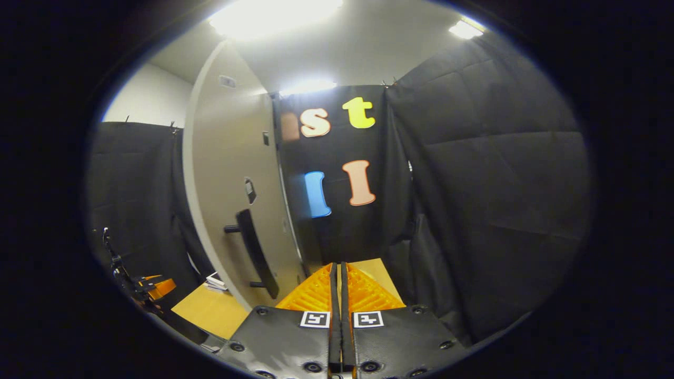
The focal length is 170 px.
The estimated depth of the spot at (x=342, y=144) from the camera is 101.4 cm.
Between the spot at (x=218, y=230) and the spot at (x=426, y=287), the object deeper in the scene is the spot at (x=426, y=287).
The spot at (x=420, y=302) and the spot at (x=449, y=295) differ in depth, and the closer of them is the spot at (x=449, y=295).
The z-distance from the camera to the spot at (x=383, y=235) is 107.8 cm.
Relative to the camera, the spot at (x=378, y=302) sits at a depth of 7.4 cm.
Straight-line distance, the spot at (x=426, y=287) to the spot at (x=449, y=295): 17.8 cm.
